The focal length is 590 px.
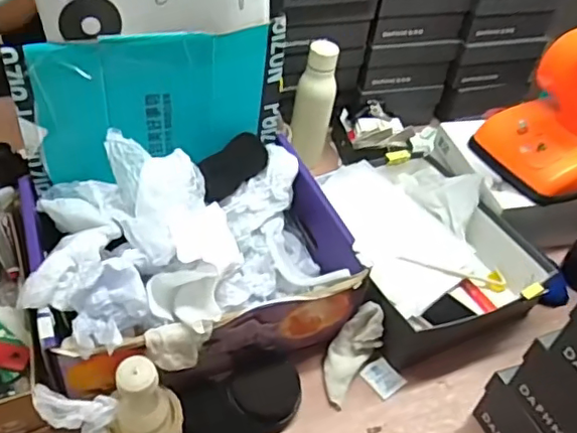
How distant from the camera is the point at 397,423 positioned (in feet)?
2.519

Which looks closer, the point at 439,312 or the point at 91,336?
the point at 91,336

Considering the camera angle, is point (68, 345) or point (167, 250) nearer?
point (68, 345)

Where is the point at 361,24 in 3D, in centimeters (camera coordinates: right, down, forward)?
(12.3, -32.7, 101.8)

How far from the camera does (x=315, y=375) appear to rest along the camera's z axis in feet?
2.540

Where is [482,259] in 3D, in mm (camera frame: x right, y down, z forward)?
(302, 67, 944)

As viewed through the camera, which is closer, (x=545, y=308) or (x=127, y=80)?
(x=127, y=80)

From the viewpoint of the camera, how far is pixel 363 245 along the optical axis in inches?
35.75

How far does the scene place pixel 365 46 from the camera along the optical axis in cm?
105.7

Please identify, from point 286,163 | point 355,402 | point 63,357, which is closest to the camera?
point 63,357

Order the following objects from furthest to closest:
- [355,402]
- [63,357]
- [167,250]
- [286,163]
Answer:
[286,163]
[355,402]
[167,250]
[63,357]

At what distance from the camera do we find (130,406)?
597mm

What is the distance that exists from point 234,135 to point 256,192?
3.48 inches

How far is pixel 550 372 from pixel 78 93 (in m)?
0.632

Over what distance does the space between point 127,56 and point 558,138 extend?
24.88 inches

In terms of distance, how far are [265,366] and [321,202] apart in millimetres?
232

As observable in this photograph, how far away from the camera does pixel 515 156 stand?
0.935m

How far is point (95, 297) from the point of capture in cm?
63.8

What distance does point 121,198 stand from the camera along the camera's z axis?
30.28 inches

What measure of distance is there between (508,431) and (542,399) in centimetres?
8.9

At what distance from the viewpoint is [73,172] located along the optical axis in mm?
796

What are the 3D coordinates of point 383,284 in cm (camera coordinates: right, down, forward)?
(13.4, 9.7, 85.5)

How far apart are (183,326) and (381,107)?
0.650 metres
